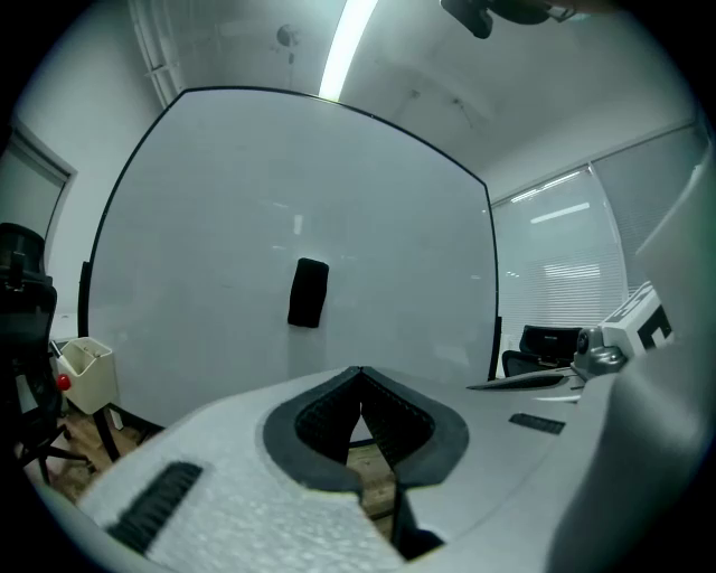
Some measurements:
The spot at (389,188) sits 37.4 centimetres from the camera.
The eraser near (309,294) and the spot at (479,308) sit about 50.8 centimetres from each other.
Looking through the camera, the spot at (215,191) is about 23.5 centimetres away.
The estimated depth of the eraser near (309,294) from the camera is 28.3 centimetres.
The spot at (417,234) lies at roughly 39.2 centimetres from the camera.
Measured in 3D, the distance from the spot at (472,332) to the spot at (417,234) is 34.2 centimetres.
From the viewpoint of this photo, the spot at (435,263) is 40.6 centimetres away.
Looking at the spot at (227,169) and the spot at (479,308), the camera sits closer to the spot at (227,169).
